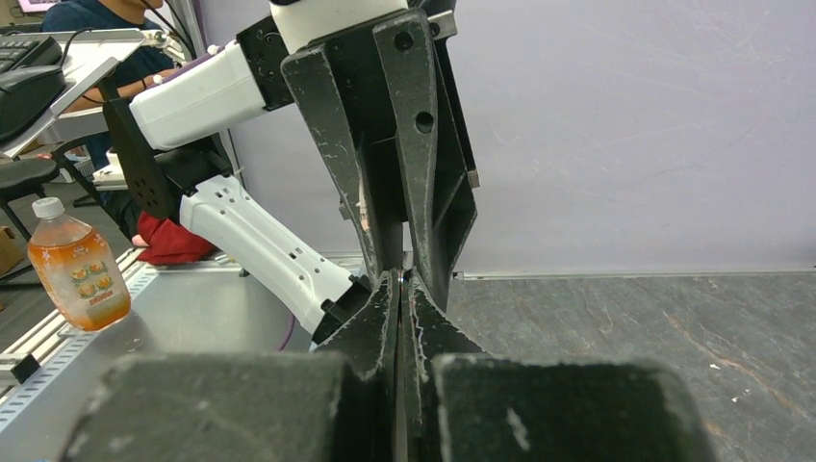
- range to the orange bottle at (x=72, y=259): 558 mm
- the orange bottle at (x=72, y=259) length: 196 mm
